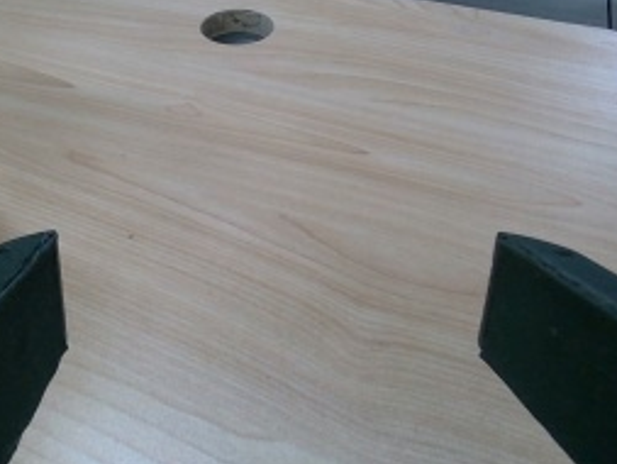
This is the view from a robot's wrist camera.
Please report the distance between the lens and the point at (398, 181). In m, please. around 0.26 m
How far off is the point at (10, 47) from whoever took this picture? In m, please. around 0.32 m
Tell me which of the point at (315, 418) and the point at (610, 318) is more distant from the lens. the point at (315, 418)
From where the camera sits, does the point at (45, 335) lie nearer than the point at (162, 374)? (yes/no) yes
How much is the distance from the point at (162, 374) to the point at (179, 455)? In m, please. around 0.03 m
So how far away from us is the point at (179, 455) in this picture? In m, please. around 0.17 m
